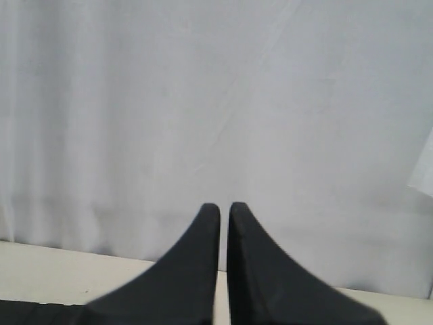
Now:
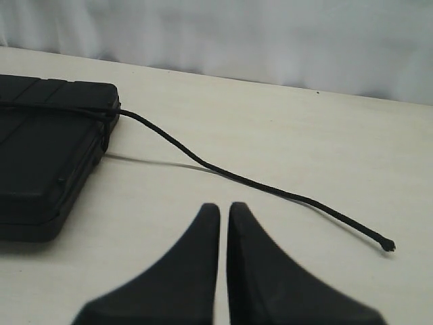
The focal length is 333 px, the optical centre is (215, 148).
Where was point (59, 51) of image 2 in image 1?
[61, 246]
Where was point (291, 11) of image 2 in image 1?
[273, 213]
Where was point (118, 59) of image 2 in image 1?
[114, 253]
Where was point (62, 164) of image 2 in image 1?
out of view
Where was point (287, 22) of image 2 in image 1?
[271, 222]
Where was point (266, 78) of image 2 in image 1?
hidden
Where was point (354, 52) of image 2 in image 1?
[334, 248]
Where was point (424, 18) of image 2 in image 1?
[392, 221]
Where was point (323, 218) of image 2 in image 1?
out of view
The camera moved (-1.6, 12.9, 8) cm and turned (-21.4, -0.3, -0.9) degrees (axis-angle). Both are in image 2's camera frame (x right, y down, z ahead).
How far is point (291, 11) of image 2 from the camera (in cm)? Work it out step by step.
Match in image 1: (273, 213)
Lens distortion: small
Corrected for the turn = (273, 213) rotated by (21.4, 0.3, 0.9) degrees = (275, 88)
Disparity in y = 88 − 11 = 77 px
Pixels from centre = 88 − 148 = -60 px
Depth = (focal length × move down − pixels from centre × move ahead) / disparity = (333 × 12.9 − (-60) × 8) / 77 = (4295.7 − (-480)) / 77 = 4775.7 / 77 = 62.0 cm
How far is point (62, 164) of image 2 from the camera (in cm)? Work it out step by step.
Match in image 1: out of view, so can't triangulate
Depth by eye ≈ 32.3 cm
